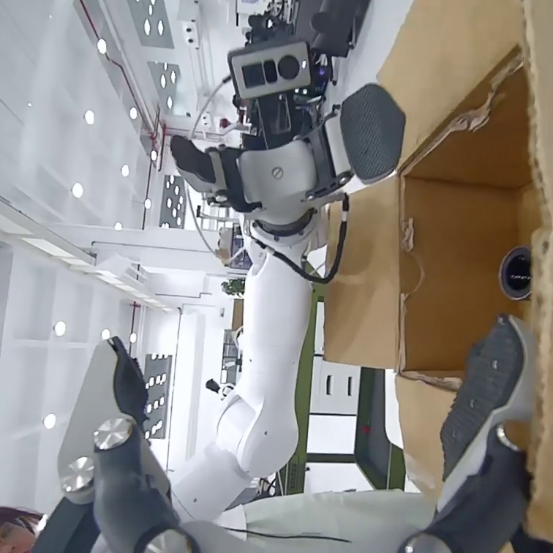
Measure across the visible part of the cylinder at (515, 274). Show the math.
Real span ≈ 5.2 cm
Edges: (515, 247), (515, 301)
Span in the image = 301 - 247 = 54 px
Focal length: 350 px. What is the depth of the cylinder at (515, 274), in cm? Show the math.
Distance = focal length × real span / span in the image = 350 × 5.2 / 54 = 33.7 cm
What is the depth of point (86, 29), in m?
4.956
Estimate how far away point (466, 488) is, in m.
0.069
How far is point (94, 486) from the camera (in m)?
0.072
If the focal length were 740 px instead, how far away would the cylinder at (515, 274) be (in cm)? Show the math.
Distance = focal length × real span / span in the image = 740 × 5.2 / 54 = 71.3 cm
